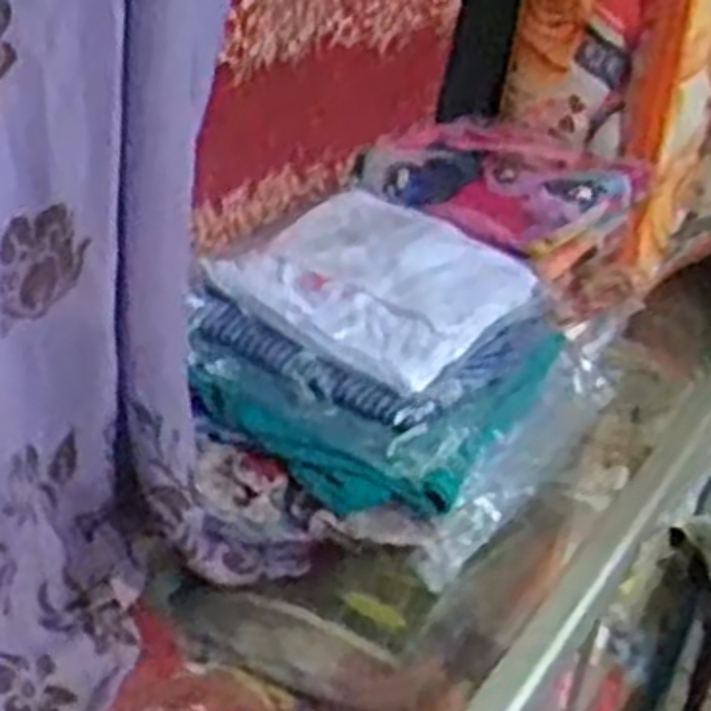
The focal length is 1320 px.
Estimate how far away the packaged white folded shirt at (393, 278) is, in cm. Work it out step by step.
Endpoints: (205, 264), (539, 295)
Actual size ≈ 27.7 cm
Size in the image = √((539 − 205)² + (295 − 264)²) = 335 px
Depth = focal length × actual size / size in the image = 1320 × 27.7 / 335 = 109.1 cm
